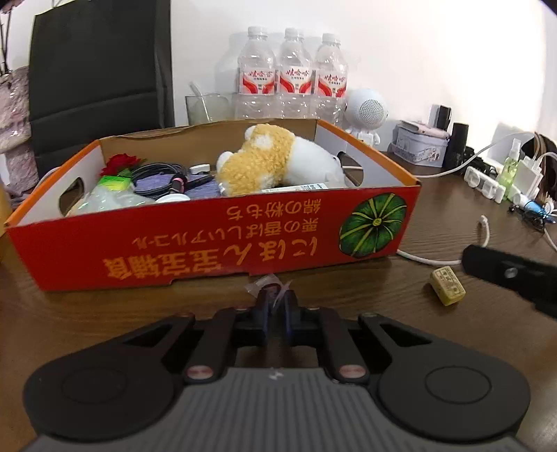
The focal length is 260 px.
Between the red cardboard box at (209, 240) and the white robot speaker at (366, 111), the one that lies farther from the camera is the white robot speaker.
The black bag at (97, 70) sits 10.1 inches from the camera.
Of the tin at (418, 146) and the small yellow block at (447, 285), the one in front from the camera's view is the small yellow block.
Looking at the power strip at (487, 181) and the plush toy at (275, 160), the camera sits closer to the plush toy.
The camera is separated from pixel (463, 94) by 18.2 inches.
Of pixel (230, 32) and pixel (161, 374), the lower depth value goes to pixel (161, 374).
